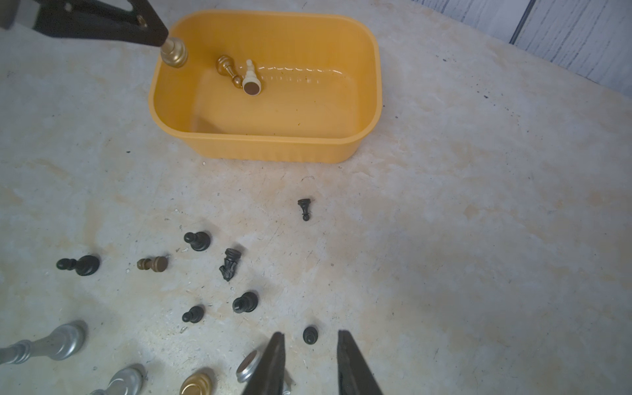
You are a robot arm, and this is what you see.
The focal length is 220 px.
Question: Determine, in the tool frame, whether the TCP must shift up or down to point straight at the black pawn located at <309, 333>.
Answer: To aim directly at the black pawn located at <309, 333>, the end effector must shift, in its own frame, down.

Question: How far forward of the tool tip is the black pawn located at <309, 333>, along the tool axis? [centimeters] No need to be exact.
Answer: The black pawn located at <309, 333> is 9 centimeters ahead.

